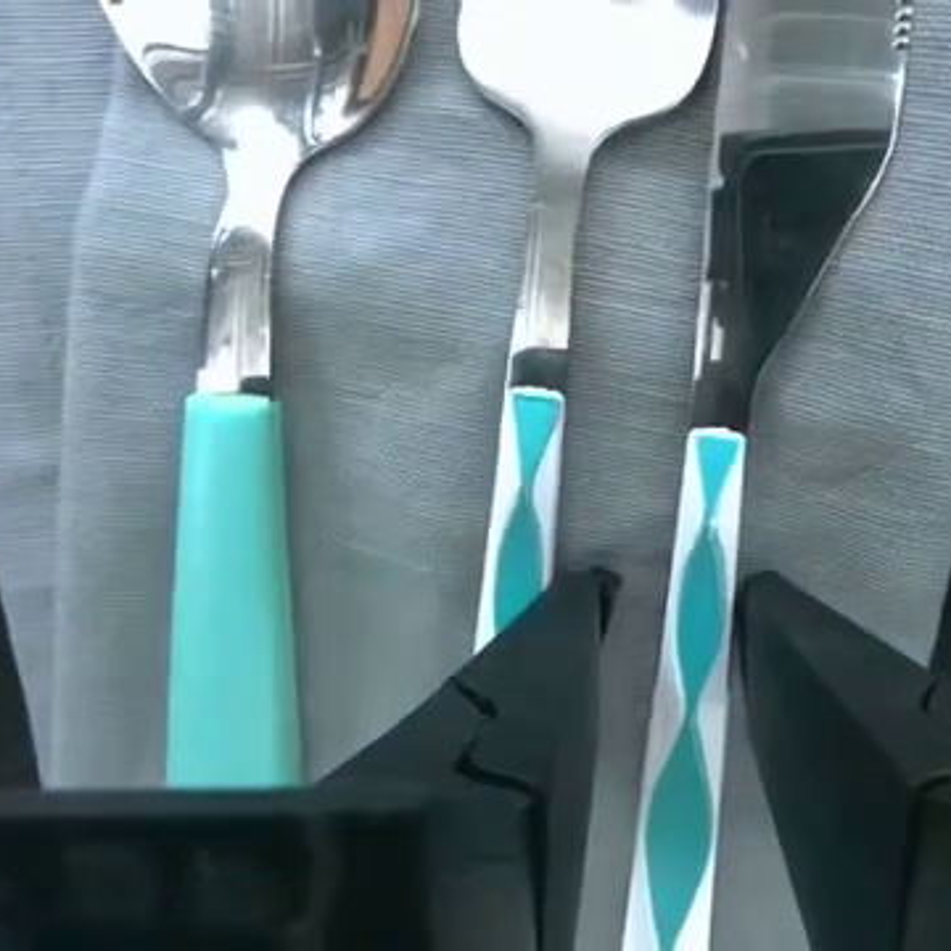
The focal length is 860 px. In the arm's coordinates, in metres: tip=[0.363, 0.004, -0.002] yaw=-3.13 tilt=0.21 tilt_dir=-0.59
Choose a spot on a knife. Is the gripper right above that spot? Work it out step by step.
Knife: at (722, 397)
Going straight down, the gripper lands at: (691, 623)
Offset right in the picture ≈ 0.002 m
Offset up in the picture ≈ 0.029 m
Picture right, in the arm's axes = (cos(yaw), sin(yaw)) = (cos(-3.13), sin(-3.13)) = (-1.000, -0.012)
Picture up, in the arm's axes = (-sin(yaw), cos(yaw)) = (0.012, -1.000)
Move = offset right * picture right + offset up * picture up = 0.002 * (-1.000, -0.012) + 0.029 * (0.012, -1.000) = (-0.002, -0.029) m
New position = tip + move = (0.363, 0.004) + (-0.002, -0.029) = (0.361, -0.025) m
Distance to move = sqrt((-0.002)^2 + (-0.029)^2) = 0.029 m
Lined up (within 0.02 m)? 0.029 >= 0.02, so no
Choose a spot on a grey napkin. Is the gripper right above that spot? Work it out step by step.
Grey napkin: at (17, 397)
Going straight down, the gripper lands at: (691, 623)
Offset right in the picture ≈ -0.089 m
Offset up in the picture ≈ 0.027 m
Picture right, in the arm's axes = (cos(yaw), sin(yaw)) = (cos(-3.13), sin(-3.13)) = (-1.000, -0.012)
Picture up, in the arm's axes = (-sin(yaw), cos(yaw)) = (0.012, -1.000)
Move = offset right * picture right + offset up * picture up = -0.089 * (-1.000, -0.012) + 0.027 * (0.012, -1.000) = (0.089, -0.026) m
New position = tip + move = (0.363, 0.004) + (0.089, -0.026) = (0.452, -0.022) m
Distance to move = sqrt(0.089^2 + (-0.026)^2) = 0.093 m
Lined up (within 0.02 m)? 0.093 >= 0.02, so no
